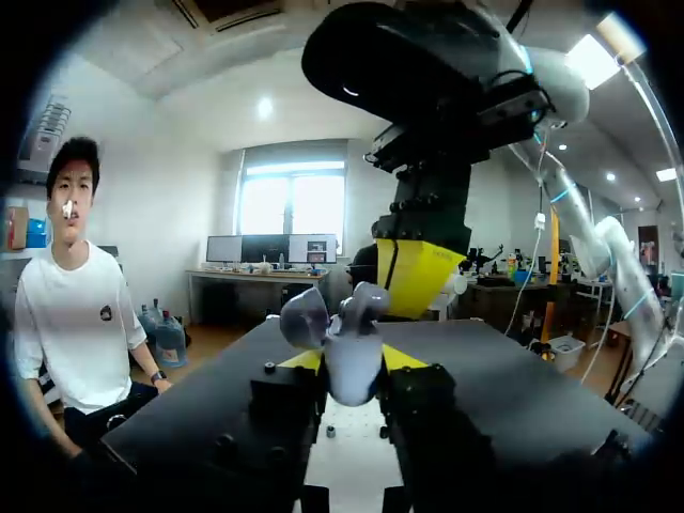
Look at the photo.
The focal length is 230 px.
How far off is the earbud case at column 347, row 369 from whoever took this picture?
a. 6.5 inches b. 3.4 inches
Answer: b.
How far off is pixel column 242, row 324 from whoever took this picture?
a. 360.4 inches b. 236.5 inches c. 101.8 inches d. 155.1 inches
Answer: c.
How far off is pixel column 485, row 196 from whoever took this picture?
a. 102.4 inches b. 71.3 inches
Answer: a.
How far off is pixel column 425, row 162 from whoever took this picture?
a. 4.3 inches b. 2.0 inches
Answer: a.
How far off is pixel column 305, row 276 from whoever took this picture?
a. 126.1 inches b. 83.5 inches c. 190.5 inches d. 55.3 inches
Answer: b.
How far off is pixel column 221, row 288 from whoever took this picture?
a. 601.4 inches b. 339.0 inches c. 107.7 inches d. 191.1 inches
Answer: c.
